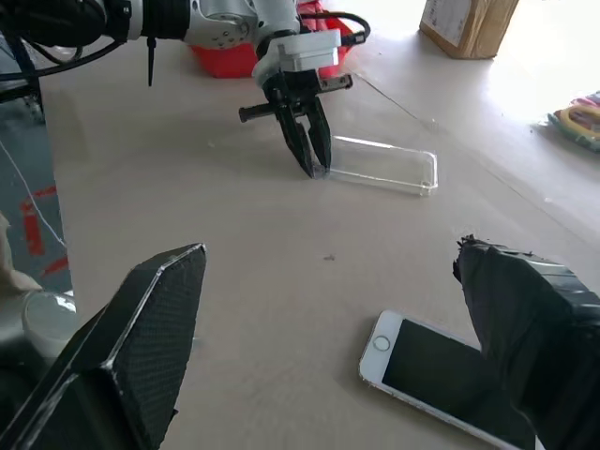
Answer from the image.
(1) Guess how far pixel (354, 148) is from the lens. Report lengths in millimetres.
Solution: around 401 millimetres
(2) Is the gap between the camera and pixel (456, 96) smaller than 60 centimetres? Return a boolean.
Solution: true
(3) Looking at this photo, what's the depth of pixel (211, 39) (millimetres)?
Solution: around 361 millimetres
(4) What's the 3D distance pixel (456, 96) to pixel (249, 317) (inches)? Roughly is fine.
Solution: around 16 inches
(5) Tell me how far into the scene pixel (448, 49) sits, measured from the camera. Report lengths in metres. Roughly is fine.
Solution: around 0.58 metres
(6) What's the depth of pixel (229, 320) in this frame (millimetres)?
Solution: around 254 millimetres
